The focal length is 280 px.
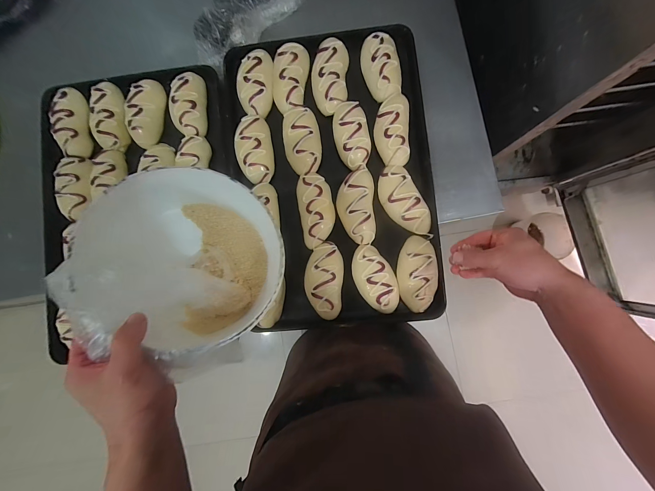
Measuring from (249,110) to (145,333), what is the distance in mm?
483

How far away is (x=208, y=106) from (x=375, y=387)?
0.631 metres

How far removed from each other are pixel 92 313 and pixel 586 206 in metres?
1.393

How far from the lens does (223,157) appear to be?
58.0 centimetres

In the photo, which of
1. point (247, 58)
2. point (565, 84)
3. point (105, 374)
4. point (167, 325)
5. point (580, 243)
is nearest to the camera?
point (105, 374)

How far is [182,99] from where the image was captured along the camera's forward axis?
0.567 metres

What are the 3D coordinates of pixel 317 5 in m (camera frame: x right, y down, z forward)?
(-0.024, -0.562, 0.649)

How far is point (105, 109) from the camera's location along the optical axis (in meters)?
0.582

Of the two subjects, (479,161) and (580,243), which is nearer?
(479,161)

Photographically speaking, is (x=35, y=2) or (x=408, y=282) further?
(x=35, y=2)

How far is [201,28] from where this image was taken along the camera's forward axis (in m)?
0.554

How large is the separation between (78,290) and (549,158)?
4.881ft

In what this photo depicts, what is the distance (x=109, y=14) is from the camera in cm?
65.5

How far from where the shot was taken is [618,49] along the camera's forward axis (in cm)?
40.6

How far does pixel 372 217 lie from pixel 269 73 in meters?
0.362

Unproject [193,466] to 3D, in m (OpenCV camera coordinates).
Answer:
(-0.159, 0.262, 0.328)

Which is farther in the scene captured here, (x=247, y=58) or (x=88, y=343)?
(x=247, y=58)

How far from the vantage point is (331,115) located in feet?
1.904

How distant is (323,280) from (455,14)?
2.084 ft

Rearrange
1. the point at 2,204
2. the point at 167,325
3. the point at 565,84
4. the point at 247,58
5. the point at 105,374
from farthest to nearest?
the point at 2,204 → the point at 247,58 → the point at 565,84 → the point at 167,325 → the point at 105,374

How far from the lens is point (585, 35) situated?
0.426 meters

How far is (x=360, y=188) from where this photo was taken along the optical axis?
21.25 inches

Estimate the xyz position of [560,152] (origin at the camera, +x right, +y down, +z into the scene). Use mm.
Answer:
(926, -370, 1102)
